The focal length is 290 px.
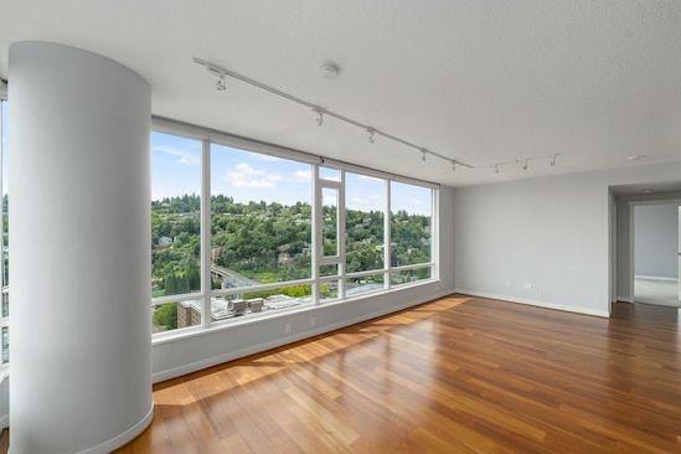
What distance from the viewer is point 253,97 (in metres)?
2.61

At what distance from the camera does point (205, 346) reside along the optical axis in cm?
323

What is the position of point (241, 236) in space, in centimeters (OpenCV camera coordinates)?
(-122, 13, 376)

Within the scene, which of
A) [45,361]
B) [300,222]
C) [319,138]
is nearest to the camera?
[45,361]

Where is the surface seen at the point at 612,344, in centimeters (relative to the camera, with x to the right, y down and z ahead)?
(361, 156, 361)

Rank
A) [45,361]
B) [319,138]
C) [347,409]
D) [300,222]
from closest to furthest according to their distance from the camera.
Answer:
1. [45,361]
2. [347,409]
3. [319,138]
4. [300,222]

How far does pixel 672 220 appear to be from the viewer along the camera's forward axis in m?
8.30

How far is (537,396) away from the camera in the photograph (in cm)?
246

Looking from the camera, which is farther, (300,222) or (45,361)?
(300,222)

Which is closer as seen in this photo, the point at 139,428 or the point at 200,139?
the point at 139,428

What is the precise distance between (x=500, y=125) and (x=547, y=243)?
382 cm

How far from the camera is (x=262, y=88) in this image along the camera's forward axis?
95.7 inches

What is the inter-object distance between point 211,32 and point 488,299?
21.8ft

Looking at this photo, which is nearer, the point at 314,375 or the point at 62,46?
the point at 62,46

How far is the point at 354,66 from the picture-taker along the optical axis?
6.86 feet

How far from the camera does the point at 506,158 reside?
432cm

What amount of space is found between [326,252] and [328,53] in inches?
119

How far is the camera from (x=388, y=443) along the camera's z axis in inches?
76.8

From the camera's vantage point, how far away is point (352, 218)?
496 centimetres

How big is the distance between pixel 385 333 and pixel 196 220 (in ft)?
9.68

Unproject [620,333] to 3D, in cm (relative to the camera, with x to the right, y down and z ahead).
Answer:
(415, 157, 403)

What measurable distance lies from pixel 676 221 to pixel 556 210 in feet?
21.1

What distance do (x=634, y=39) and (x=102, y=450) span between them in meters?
4.16
